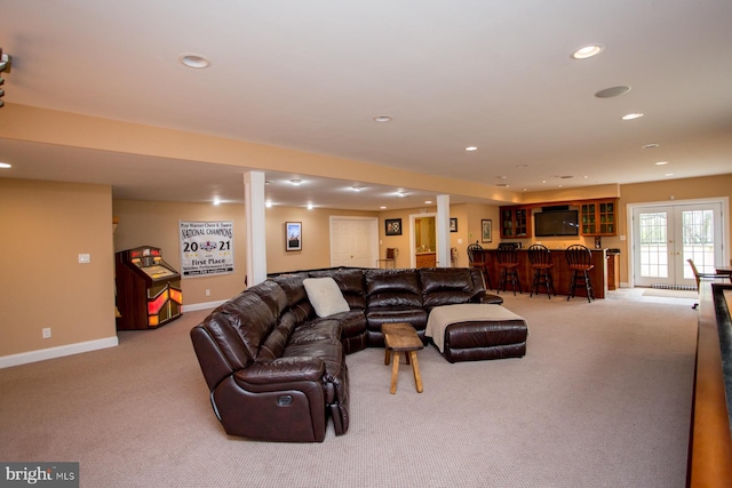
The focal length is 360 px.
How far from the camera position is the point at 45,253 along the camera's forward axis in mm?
4555

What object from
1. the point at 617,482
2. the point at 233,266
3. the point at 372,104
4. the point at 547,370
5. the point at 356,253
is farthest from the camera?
the point at 356,253

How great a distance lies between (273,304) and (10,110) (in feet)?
8.29

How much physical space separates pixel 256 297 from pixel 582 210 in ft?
28.6

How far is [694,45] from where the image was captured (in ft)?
7.09

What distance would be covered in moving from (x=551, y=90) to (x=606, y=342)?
3294 mm

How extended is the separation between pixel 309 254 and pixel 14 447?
7.12 m

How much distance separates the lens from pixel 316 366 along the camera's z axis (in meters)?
2.43

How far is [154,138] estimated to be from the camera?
133 inches

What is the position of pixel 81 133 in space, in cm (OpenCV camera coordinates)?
(-238, -93, 304)

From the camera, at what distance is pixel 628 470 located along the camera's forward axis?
2.09m

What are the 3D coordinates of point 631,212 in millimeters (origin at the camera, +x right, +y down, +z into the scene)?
(6307, -760, 8602)

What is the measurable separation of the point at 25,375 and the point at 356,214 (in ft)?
26.3

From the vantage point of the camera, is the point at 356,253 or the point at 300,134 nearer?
the point at 300,134

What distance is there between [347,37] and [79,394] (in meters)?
3.89

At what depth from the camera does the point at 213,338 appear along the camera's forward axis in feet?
7.88

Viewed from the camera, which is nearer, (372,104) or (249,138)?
(372,104)

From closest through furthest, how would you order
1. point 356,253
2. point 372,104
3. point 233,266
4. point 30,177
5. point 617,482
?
point 617,482, point 372,104, point 30,177, point 233,266, point 356,253

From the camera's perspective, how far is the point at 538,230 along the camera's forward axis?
970 cm

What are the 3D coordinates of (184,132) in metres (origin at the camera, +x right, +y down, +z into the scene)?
(-1.78, -1.10, 3.56)

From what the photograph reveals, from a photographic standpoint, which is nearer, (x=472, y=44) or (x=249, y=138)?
(x=472, y=44)

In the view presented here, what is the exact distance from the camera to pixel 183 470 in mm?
2223

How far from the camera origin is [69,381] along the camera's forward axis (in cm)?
374
